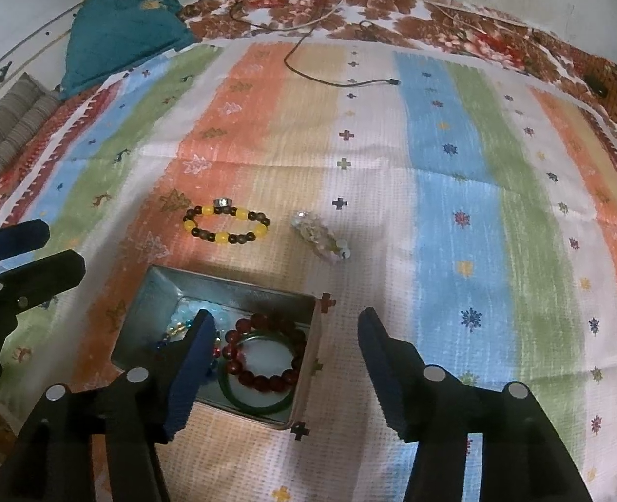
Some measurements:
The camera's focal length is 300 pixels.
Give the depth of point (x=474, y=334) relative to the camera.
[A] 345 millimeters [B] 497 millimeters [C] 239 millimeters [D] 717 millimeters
C
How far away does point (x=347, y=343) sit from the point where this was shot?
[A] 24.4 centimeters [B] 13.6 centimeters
A
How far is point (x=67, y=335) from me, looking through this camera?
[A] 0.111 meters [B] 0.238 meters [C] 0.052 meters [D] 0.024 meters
B
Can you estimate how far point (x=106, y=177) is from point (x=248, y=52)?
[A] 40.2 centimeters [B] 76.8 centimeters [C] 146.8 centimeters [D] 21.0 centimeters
A
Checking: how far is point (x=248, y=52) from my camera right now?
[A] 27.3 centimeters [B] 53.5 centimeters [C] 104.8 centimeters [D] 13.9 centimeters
B
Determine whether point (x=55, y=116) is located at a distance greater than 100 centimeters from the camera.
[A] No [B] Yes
A
